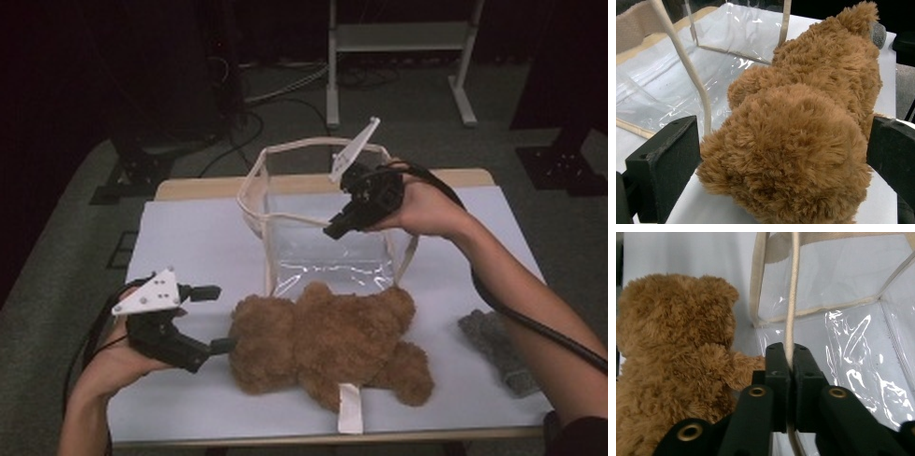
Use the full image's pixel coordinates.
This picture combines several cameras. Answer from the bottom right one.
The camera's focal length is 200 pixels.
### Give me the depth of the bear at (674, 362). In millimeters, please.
181 mm.

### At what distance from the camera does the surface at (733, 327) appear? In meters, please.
0.240 m.

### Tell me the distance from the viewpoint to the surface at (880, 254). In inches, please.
13.8 in.

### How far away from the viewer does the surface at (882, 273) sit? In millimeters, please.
338 mm.

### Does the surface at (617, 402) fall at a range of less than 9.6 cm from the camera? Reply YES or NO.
NO.

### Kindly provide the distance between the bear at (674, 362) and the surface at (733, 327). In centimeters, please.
8.1 cm.

